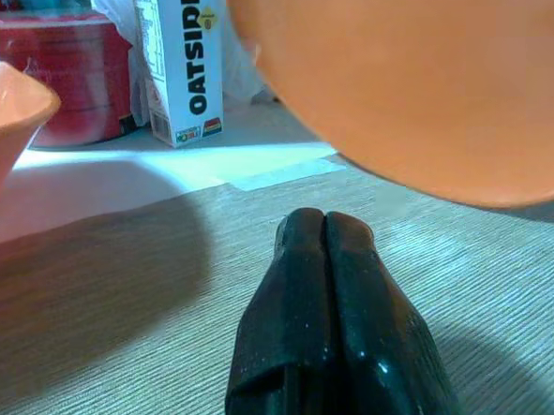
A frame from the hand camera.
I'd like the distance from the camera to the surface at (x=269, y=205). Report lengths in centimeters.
About 19.5 cm from the camera.
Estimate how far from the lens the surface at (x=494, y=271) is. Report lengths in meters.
Approximately 0.144 m.
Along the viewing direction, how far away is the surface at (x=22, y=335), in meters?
It's about 0.129 m away.
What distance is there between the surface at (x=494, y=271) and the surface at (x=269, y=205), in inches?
~4.1 in
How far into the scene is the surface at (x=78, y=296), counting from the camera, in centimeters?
It's 14.3 cm away.
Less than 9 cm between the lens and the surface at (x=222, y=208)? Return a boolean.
false
